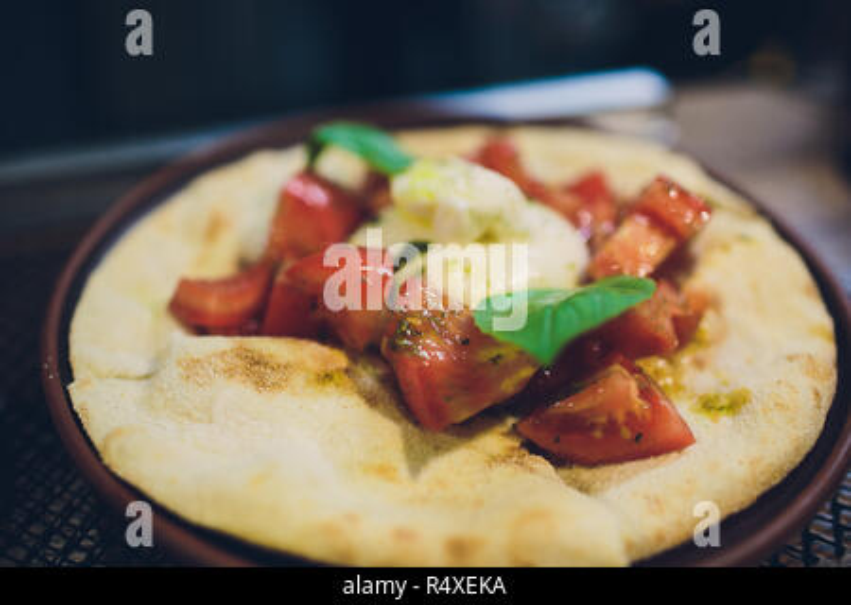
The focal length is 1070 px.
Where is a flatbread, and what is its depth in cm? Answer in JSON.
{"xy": [360, 433], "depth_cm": 29.6}
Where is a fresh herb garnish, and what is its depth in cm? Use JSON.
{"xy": [560, 312], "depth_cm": 27.5}
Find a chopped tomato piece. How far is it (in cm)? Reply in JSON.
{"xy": [609, 420], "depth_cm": 29.1}
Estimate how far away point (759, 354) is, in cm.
32.5
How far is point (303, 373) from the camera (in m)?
0.311
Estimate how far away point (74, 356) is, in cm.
32.0
